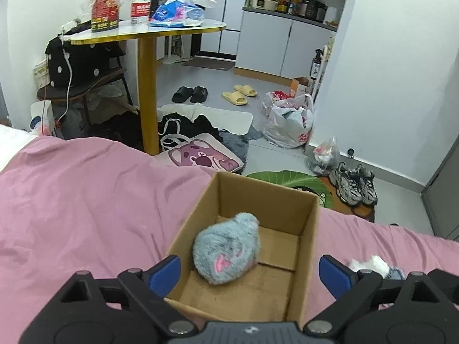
(1) In a list sorted by decreasing x-coordinate, would an object exactly at the image centre come before or after the open cardboard box near (309, 239)?
Solution: after
(2) Which half, bottom or top, does the open cardboard box near (309, 239) occupy after the frame is given a three-quarter turn clockwise?
Solution: top
